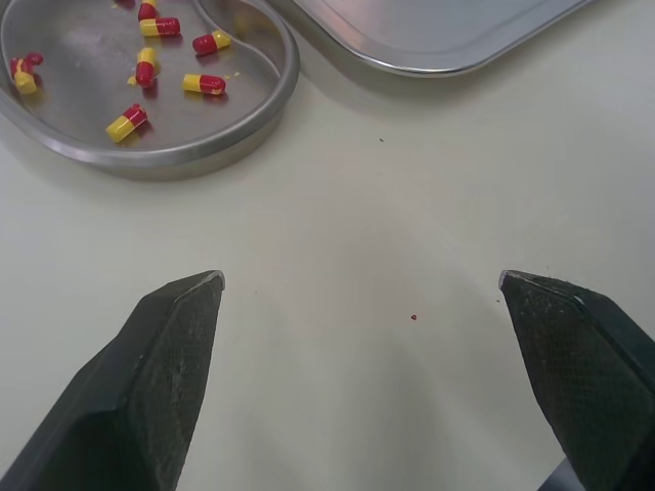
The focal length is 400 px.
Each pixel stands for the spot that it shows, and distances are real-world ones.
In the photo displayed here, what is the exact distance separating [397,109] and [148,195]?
0.382 ft

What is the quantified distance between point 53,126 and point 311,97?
11.3 cm

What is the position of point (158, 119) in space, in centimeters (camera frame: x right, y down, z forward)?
(-7.6, -5.6, 17.7)

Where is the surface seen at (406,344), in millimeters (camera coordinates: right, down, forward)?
(27, 34, 142)

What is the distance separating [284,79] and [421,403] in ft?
0.435

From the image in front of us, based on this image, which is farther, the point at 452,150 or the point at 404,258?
the point at 452,150

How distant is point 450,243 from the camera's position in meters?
0.161

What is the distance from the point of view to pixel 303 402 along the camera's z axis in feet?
0.428

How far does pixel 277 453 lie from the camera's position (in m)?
0.123

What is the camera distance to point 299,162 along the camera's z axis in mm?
173

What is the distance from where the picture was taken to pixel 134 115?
6.67 inches

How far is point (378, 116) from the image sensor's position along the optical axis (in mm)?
187

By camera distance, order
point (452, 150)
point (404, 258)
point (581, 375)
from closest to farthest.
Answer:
point (581, 375), point (404, 258), point (452, 150)

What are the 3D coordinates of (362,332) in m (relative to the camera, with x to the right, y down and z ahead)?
(0.011, 0.030, 0.143)

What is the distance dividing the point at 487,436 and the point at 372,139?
125mm

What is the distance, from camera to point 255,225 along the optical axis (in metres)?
0.159

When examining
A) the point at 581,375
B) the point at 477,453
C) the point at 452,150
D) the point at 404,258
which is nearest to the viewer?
the point at 581,375

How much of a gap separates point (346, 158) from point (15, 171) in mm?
136

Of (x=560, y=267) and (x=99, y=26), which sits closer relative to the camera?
(x=560, y=267)

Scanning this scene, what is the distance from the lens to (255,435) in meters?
0.124

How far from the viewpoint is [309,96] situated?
190mm

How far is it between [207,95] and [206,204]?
0.058 meters

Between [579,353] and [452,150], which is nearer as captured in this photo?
[579,353]
